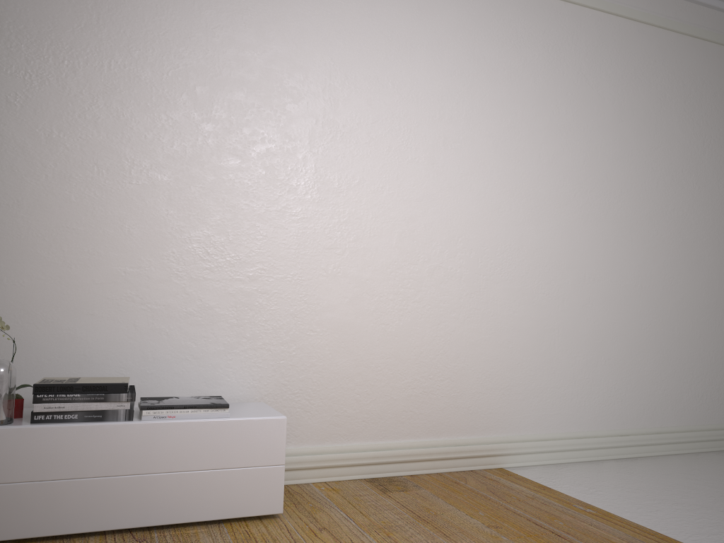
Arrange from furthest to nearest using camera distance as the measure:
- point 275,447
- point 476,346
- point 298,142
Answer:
point 476,346
point 298,142
point 275,447

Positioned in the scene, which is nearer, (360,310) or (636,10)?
(360,310)

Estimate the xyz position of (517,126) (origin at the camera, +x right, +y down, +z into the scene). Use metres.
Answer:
(0.80, -0.89, 3.82)

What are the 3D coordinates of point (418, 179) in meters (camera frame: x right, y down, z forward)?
(0.18, -0.52, 3.53)

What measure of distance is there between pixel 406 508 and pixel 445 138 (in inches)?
79.4

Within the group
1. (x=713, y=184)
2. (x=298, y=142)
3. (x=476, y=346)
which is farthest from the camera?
(x=713, y=184)

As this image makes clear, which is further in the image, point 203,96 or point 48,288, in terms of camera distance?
point 203,96

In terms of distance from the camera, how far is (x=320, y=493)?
3.00 metres

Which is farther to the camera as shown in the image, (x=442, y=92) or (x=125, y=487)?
(x=442, y=92)

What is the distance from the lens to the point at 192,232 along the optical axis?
303 cm

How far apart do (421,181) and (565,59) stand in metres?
1.35

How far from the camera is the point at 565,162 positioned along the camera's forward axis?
13.0 feet

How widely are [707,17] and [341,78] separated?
9.58 ft

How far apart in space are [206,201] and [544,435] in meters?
2.36

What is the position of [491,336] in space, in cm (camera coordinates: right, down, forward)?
(61, 38, 366)

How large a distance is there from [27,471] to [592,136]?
11.7 feet

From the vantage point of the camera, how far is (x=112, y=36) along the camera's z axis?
2.94m

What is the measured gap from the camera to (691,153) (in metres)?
4.39

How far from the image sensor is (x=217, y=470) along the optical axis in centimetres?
251

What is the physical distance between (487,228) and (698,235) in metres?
1.73

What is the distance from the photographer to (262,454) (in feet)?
8.49

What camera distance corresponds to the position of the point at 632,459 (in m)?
4.03

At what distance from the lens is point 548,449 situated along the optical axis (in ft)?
12.3
